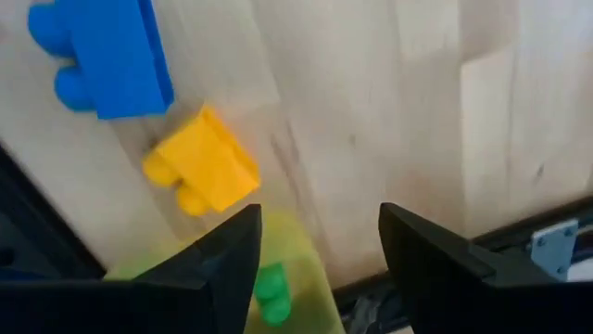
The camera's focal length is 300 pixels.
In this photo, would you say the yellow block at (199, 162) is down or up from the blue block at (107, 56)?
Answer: down
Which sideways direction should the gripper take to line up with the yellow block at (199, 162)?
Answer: left
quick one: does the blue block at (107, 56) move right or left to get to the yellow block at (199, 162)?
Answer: right
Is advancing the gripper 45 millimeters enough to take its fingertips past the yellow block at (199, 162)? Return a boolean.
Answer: false
